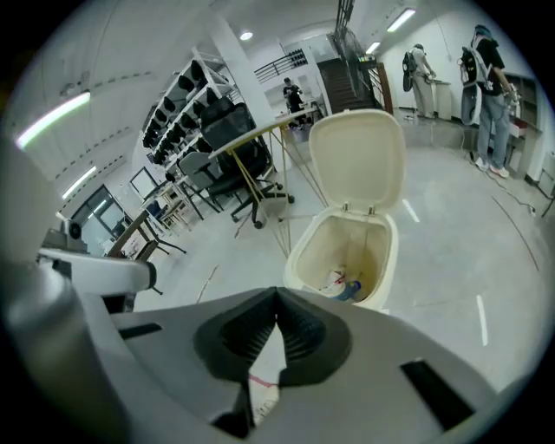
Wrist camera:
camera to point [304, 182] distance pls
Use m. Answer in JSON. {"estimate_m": 1.40}
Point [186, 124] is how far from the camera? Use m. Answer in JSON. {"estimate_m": 1.20}
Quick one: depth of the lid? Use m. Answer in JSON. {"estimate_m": 0.25}
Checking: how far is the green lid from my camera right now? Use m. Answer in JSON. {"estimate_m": null}
